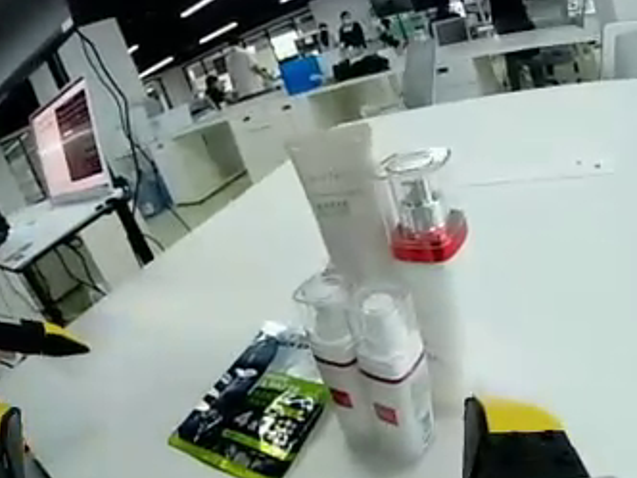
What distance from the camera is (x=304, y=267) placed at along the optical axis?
19.80 inches

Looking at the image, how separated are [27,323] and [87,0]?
489.9cm

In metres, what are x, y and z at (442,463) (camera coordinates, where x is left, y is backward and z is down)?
(-0.082, -0.215, 0.136)

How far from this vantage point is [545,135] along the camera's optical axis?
24.68 inches

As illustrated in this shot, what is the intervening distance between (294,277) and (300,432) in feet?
0.788

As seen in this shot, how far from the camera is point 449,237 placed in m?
0.202

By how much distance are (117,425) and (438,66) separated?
7.774 feet

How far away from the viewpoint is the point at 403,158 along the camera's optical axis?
212mm

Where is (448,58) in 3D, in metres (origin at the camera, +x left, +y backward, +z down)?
(-0.813, -2.172, -1.051)

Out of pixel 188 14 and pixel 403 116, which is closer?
pixel 403 116

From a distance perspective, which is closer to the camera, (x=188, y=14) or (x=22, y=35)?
(x=22, y=35)

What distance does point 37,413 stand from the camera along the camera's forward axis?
0.356 m

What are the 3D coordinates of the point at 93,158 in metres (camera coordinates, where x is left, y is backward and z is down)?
(0.433, -0.689, -0.159)

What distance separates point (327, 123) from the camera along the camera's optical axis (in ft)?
9.326

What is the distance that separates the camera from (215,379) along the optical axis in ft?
1.166

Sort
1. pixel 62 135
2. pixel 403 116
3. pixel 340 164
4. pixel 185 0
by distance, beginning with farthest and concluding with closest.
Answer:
pixel 185 0, pixel 403 116, pixel 62 135, pixel 340 164

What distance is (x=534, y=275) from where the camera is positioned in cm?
34.2

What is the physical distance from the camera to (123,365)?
0.413 meters

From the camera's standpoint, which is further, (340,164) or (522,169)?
(522,169)

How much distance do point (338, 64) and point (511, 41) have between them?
1.284 m

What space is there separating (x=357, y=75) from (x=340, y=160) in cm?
268.7

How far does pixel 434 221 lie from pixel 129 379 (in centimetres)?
35.7

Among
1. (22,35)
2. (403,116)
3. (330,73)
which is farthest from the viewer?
(330,73)
